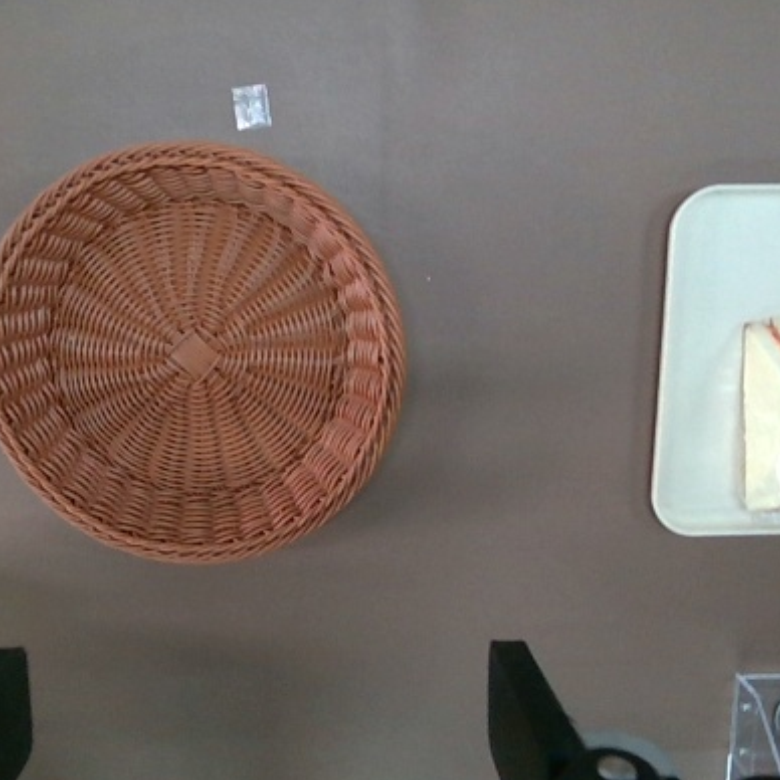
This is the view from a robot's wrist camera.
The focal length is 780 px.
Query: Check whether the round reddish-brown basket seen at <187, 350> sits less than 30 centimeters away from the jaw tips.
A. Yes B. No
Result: B.
